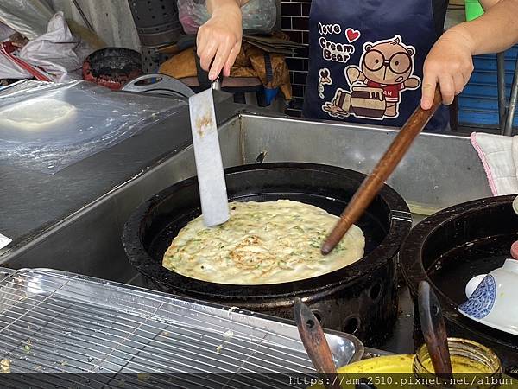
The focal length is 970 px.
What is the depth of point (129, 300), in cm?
124.9
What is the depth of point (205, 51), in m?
1.612
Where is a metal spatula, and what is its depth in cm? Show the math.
Position in the image: (208, 157)
Opposite edges: (201, 93), (215, 225)
Span in the image = √((215 - 201)² + (225 - 93)²) = 133 px
True span ≈ 20.4 cm
Distance = focal length × true span / span in the image = 970 × 20.4 / 133 = 148.8 cm
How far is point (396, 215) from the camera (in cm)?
145.4
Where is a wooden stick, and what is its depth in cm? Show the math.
Position in the image: (380, 173)
Opposite edges: (323, 252), (439, 90)
Span in the image = √((439 - 323)² + (252 - 90)²) = 199 px
True span ≈ 26.9 cm
Distance = focal length × true span / span in the image = 970 × 26.9 / 199 = 131.1 cm
